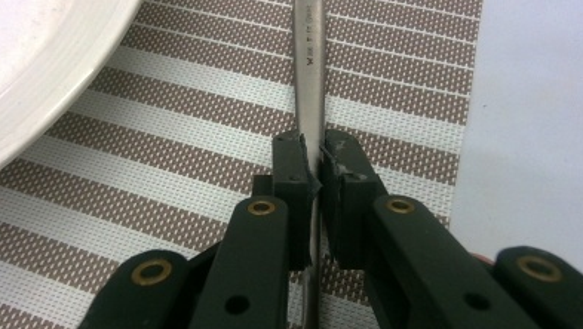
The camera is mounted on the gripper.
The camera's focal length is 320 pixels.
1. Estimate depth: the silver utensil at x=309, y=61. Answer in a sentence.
It's about 11.1 centimeters away.
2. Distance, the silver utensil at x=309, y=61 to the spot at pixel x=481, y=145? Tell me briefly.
Roughly 6.7 centimeters.
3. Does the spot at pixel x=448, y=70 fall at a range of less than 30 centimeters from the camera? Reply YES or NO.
YES
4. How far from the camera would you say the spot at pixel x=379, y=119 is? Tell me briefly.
11.8 centimeters or so.
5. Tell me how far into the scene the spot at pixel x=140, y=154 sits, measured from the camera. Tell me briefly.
11.7 centimeters, roughly.
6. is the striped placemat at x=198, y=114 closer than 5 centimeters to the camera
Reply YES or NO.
NO
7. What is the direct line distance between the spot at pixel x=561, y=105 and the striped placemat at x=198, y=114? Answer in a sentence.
That's roughly 13.3 centimeters.
